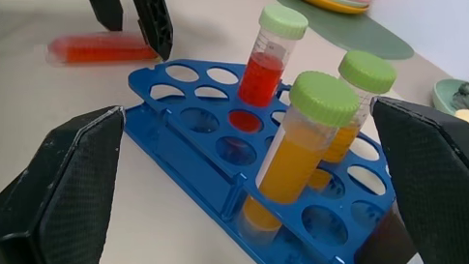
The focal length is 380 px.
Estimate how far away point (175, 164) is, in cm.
27.0
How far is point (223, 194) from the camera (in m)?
0.24
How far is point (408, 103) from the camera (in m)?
0.09
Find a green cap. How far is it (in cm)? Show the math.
Location: (326, 100)
Opposite edges: (294, 84), (353, 113)
Size in the image = sqrt((353 - 294)^2 + (113 - 84)^2) = 66 px
True size: about 3.2 cm
Depth = focal length * true size / size in the image = 380 * 3.2 / 66 = 18.4 cm
